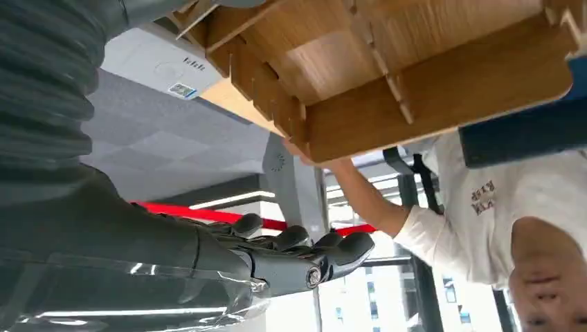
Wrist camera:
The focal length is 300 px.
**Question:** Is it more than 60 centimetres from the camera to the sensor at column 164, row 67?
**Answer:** no

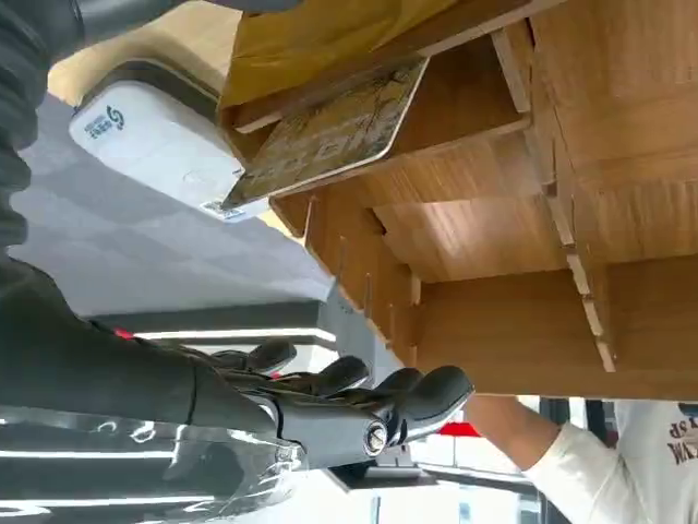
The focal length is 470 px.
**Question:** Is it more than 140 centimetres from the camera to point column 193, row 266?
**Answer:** yes

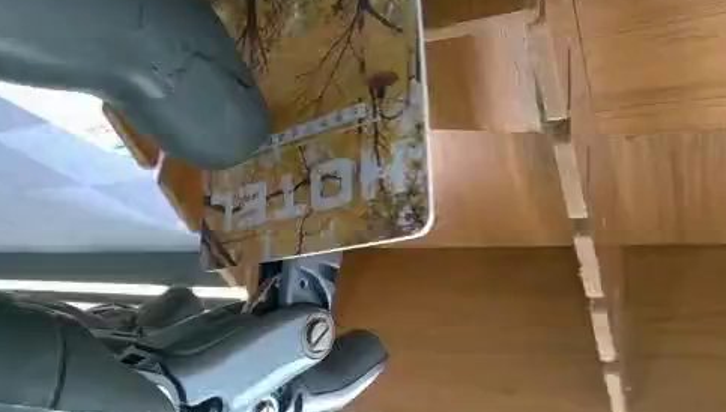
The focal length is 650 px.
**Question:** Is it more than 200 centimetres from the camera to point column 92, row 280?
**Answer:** yes

